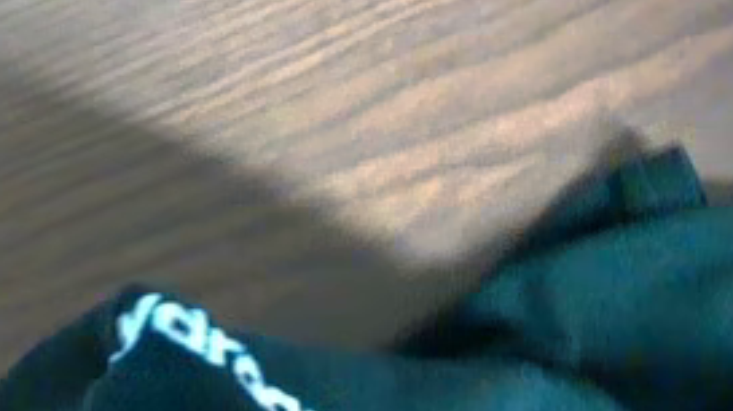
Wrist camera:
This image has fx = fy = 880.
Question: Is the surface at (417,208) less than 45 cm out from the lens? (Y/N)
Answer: Y

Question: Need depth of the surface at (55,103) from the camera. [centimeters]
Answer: It's about 33.4 cm away.

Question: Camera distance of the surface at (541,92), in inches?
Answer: Roughly 15.4 in from the viewpoint.

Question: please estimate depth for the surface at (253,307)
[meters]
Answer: Its depth is about 0.331 m.

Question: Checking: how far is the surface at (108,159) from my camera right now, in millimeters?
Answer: Estimated at 333 mm.

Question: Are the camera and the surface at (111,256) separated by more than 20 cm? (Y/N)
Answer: Y

